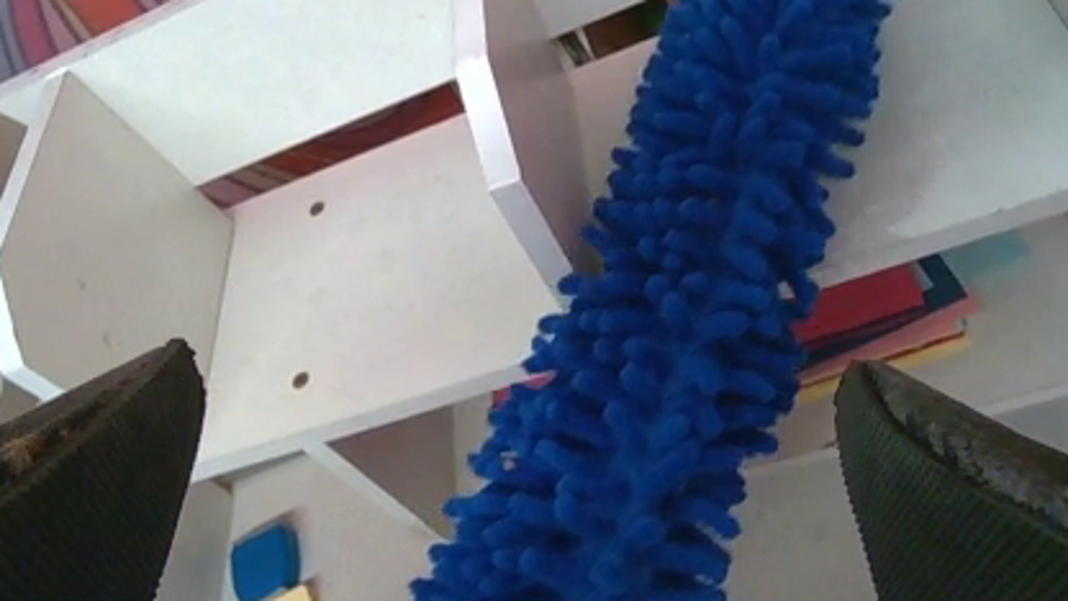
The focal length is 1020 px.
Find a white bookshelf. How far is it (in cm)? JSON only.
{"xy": [355, 250], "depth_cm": 45.2}
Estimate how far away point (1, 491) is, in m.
0.094
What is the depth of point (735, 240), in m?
0.304
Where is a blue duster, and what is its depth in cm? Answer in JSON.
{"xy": [725, 299], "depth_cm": 29.6}
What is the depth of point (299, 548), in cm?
68.6
